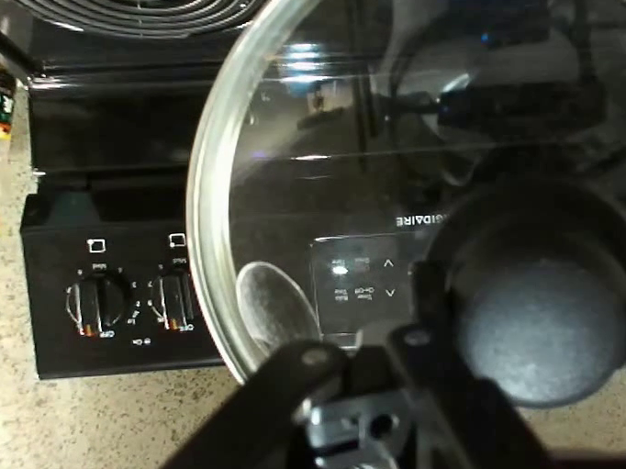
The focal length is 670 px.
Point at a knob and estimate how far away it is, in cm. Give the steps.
Position in the image: (95, 295)
Edges: (96, 273), (96, 335)
Apparent size = 335 - 273 = 62 px
Actual size ≈ 5.7 cm
Distance = focal length * actual size / apparent size = 670 * 5.7 / 62 = 61.6 cm
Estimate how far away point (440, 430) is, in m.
0.093
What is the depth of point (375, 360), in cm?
12.5
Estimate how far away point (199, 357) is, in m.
0.641
